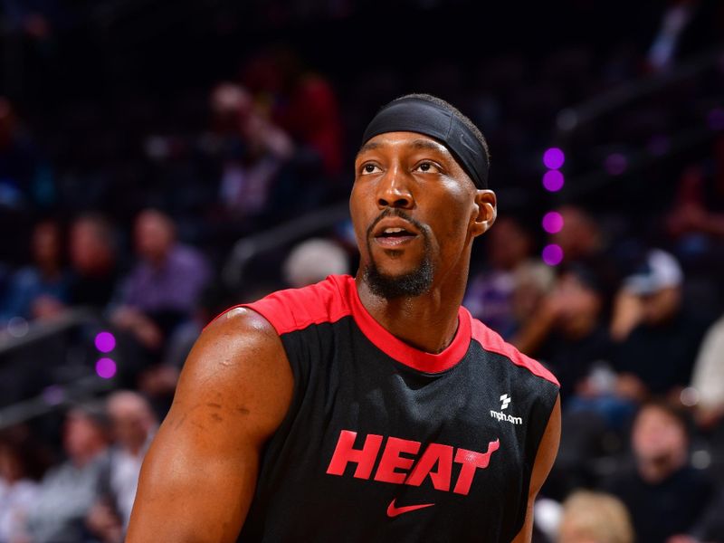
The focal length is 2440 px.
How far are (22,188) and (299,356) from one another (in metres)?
16.7

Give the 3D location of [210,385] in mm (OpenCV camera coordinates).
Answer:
(-277, 209, 4461)

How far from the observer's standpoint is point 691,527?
11.3 metres

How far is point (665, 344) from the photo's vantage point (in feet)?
44.8

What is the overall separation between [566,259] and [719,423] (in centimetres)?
324

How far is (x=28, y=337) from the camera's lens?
17266 mm

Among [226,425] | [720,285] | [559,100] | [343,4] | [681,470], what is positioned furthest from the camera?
[343,4]

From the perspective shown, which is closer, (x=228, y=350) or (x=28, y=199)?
(x=228, y=350)

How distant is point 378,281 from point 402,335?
18 centimetres

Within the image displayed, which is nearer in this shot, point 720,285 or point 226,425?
point 226,425

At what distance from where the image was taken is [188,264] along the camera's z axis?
683 inches

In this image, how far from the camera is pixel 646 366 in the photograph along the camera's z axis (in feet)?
44.8

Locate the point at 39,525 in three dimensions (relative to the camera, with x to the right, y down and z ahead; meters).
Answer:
(-2.00, 1.57, 15.10)

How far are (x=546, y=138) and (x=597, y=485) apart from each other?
6.03 m

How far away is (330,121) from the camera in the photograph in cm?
1912

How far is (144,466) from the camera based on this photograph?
446 cm

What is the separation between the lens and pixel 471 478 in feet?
16.3

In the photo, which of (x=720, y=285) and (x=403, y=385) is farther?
(x=720, y=285)

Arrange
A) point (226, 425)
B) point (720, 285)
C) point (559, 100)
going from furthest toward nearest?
point (559, 100)
point (720, 285)
point (226, 425)

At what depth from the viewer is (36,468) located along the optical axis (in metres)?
16.2

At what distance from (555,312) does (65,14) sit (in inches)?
485

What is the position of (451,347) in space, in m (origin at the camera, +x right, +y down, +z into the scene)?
(0.19, 0.16, 5.25)

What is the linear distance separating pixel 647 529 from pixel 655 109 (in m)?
6.37
